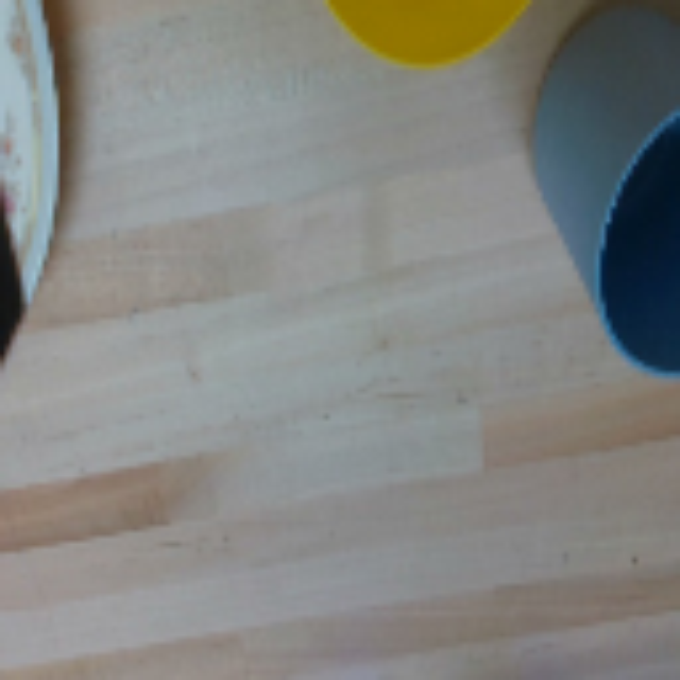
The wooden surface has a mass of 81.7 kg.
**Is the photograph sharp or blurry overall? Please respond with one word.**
Blurry

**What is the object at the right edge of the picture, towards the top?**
A cup with a blue interior

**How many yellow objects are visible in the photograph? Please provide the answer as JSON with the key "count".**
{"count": 1}

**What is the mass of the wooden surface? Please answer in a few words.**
81.7 kg

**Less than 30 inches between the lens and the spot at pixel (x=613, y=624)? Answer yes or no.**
Yes

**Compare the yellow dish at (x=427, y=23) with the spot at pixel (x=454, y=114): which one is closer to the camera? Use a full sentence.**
Between the spot at pixel (x=454, y=114) and the yellow dish at (x=427, y=23), the nearer to the camera turns out to be the yellow dish at (x=427, y=23).

